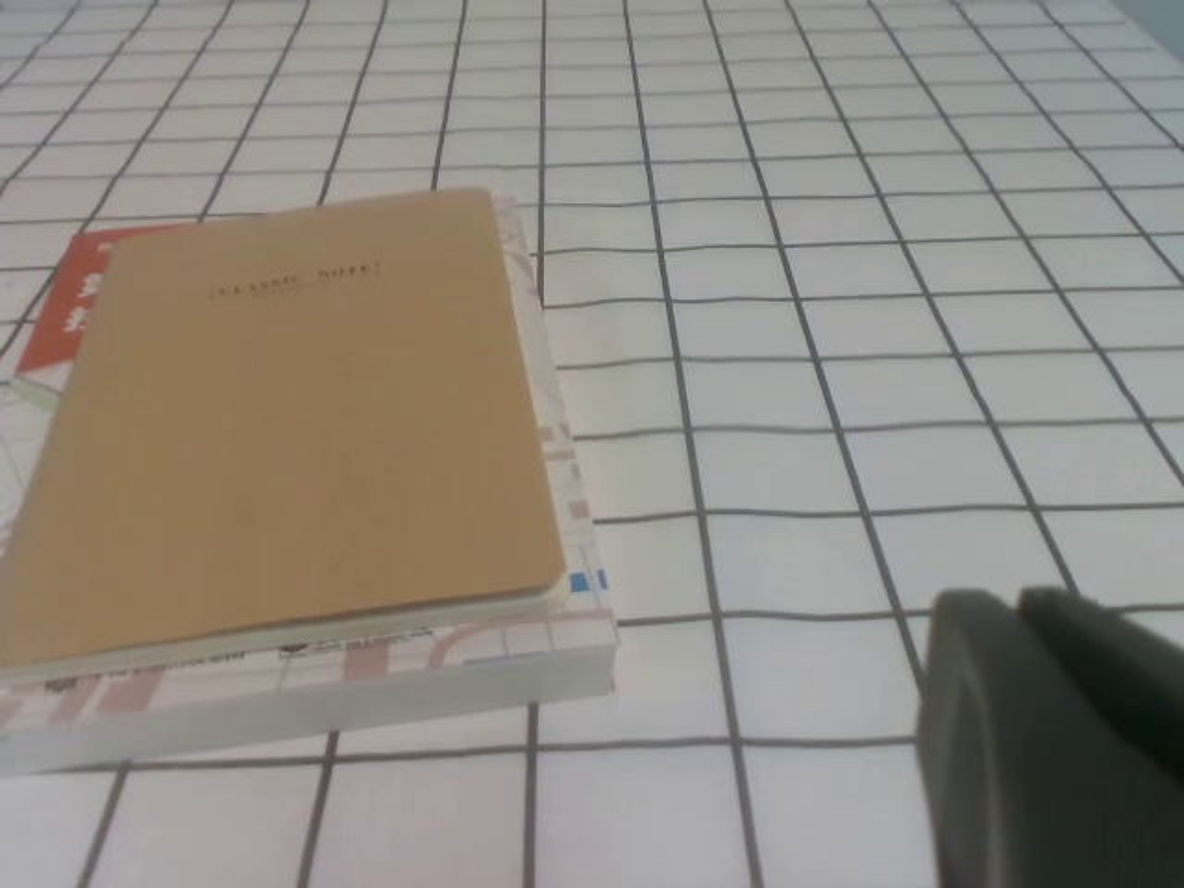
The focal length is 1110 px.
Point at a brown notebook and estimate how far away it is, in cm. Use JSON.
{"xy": [293, 435], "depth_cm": 32.1}
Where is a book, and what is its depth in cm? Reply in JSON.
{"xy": [450, 666], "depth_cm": 26.5}
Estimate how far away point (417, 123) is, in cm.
55.2
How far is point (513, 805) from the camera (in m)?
0.254
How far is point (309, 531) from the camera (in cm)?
29.0
